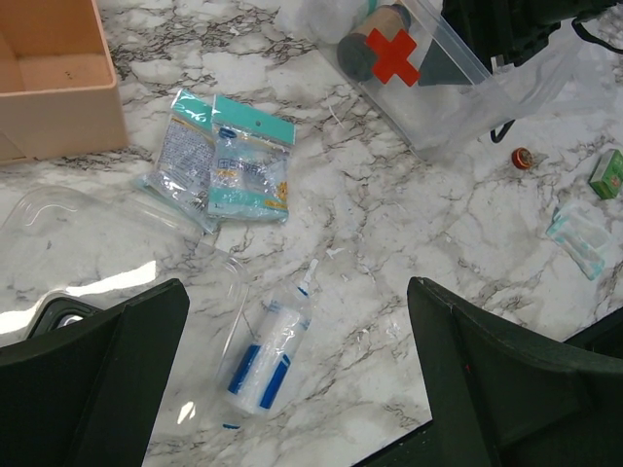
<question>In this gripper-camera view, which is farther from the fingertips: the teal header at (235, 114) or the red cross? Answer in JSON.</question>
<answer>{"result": "red cross"}</answer>
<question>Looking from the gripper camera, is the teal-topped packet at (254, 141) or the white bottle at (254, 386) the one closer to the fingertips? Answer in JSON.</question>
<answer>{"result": "white bottle"}</answer>
